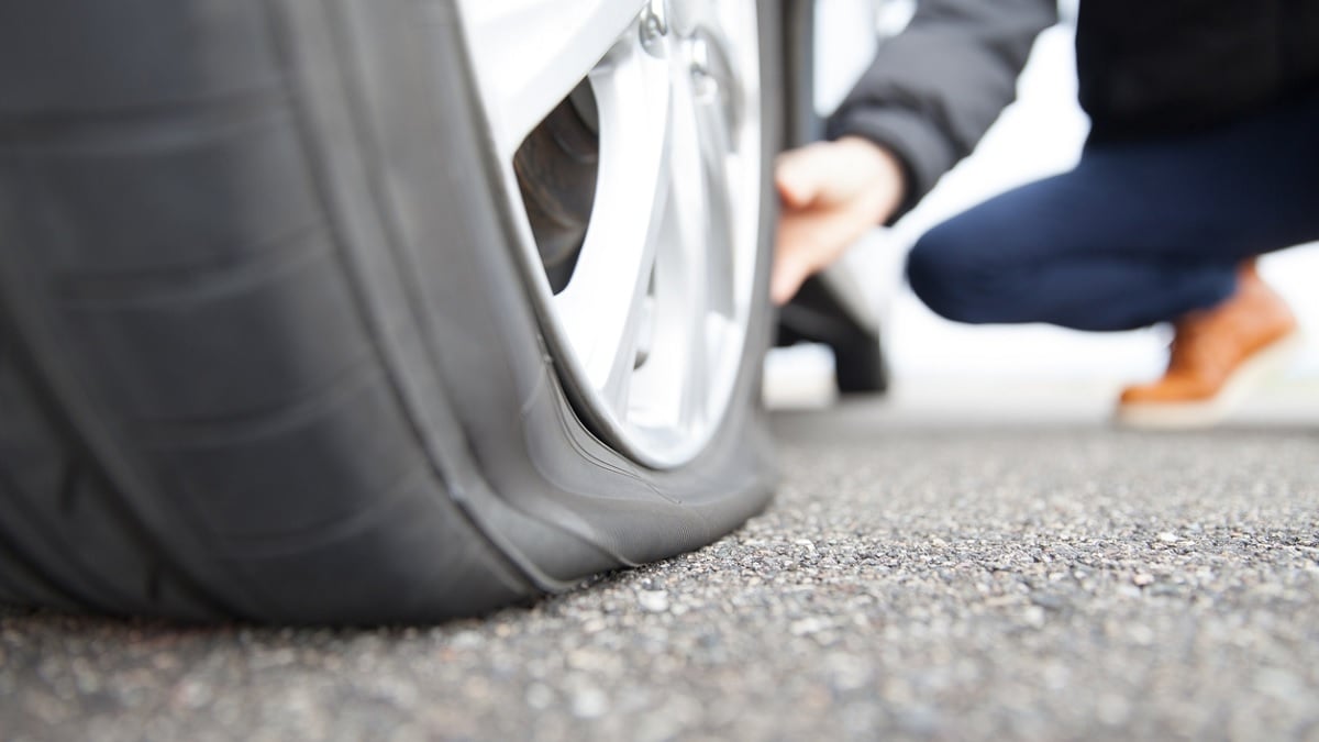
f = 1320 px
Would a ruler show the brown suede shoe as wider than 0.24m? (yes/no)
Answer: no
